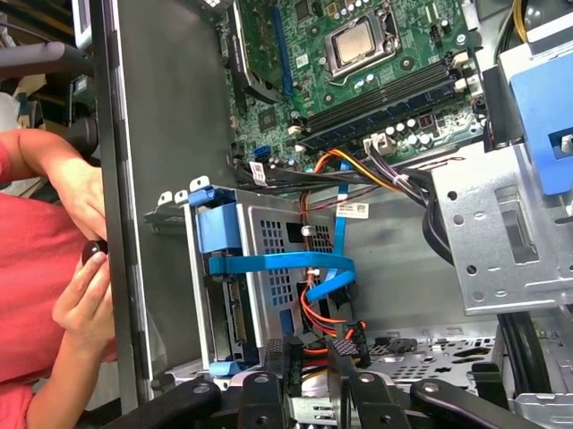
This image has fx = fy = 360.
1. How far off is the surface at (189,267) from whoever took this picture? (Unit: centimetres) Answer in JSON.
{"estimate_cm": 30.6}
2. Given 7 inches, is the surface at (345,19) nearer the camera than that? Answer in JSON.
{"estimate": false}
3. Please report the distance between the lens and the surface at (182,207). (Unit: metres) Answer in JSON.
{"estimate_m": 0.262}
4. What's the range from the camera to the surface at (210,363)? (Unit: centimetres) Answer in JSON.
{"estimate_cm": 21.7}
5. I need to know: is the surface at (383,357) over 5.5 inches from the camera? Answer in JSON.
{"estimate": true}
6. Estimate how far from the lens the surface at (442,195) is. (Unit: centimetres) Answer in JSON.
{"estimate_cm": 14.5}
